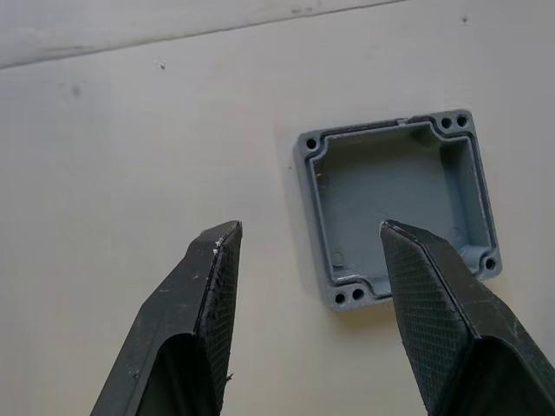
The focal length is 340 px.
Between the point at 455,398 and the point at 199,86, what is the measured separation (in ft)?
0.401

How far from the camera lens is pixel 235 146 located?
12.9 cm

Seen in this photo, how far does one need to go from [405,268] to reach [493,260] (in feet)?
0.236

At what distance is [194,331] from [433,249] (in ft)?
0.170

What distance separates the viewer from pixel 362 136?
0.422 feet

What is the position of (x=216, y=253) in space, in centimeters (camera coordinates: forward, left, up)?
(7.2, 1.3, -1.0)

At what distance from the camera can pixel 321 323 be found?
0.393 ft

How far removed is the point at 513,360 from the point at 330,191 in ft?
0.282

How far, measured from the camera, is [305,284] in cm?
12.3

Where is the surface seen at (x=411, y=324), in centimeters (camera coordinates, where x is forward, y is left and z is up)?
(7.8, -3.0, -2.7)

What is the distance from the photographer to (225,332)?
2.77 inches

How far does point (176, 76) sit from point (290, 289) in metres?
0.090

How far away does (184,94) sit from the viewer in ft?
0.419

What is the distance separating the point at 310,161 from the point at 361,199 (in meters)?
0.026

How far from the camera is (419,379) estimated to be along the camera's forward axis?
0.071 metres

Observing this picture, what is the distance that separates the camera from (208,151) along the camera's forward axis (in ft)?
0.418

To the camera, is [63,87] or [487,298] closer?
[487,298]

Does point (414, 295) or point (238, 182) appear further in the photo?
point (238, 182)

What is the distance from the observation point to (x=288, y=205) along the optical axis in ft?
0.419

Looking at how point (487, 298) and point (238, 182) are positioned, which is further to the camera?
point (238, 182)

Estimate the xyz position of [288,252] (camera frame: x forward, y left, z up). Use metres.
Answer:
(0.125, -0.004, -0.016)
